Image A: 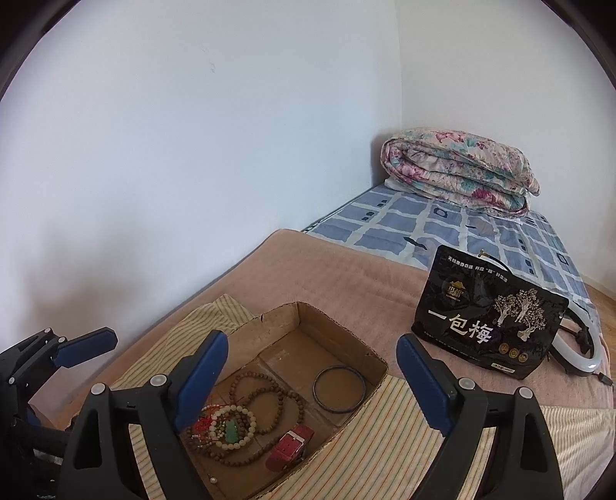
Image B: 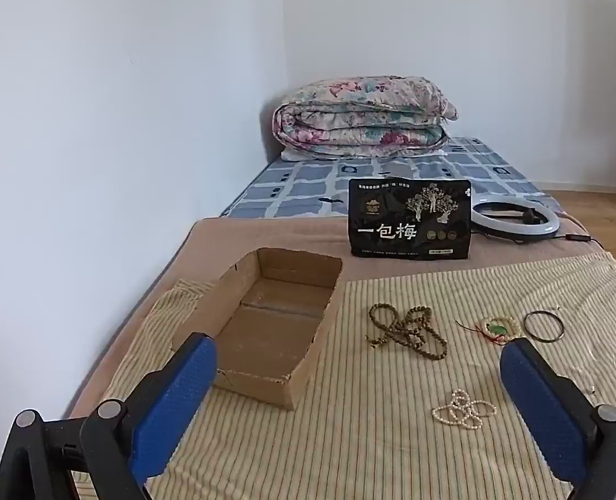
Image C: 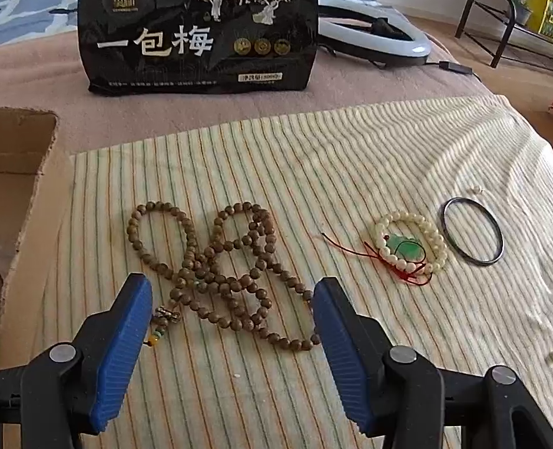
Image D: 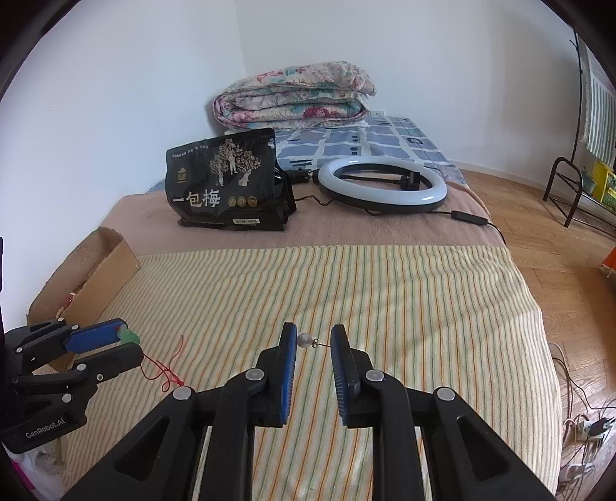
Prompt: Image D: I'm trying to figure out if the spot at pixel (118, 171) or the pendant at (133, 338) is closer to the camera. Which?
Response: the pendant at (133, 338)

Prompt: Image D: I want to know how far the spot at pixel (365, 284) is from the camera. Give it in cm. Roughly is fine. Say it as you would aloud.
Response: twenty-six centimetres

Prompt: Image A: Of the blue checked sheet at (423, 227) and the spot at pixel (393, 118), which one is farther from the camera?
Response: the spot at pixel (393, 118)

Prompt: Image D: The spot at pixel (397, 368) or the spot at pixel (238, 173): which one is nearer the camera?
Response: the spot at pixel (397, 368)

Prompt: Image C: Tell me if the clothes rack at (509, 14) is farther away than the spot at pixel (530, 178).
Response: yes

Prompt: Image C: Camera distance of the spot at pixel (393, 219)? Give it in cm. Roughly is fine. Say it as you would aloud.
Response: twenty-eight centimetres

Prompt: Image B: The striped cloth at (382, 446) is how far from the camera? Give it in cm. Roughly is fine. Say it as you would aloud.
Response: thirty-two centimetres

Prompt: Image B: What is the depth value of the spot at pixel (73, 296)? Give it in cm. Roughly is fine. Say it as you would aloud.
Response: forty-four centimetres

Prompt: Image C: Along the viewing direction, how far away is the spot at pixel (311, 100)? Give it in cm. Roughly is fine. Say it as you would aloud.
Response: thirty-seven centimetres

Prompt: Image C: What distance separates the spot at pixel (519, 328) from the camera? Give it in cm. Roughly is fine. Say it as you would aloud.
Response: twenty-three centimetres

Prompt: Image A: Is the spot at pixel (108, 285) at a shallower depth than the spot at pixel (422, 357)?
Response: no

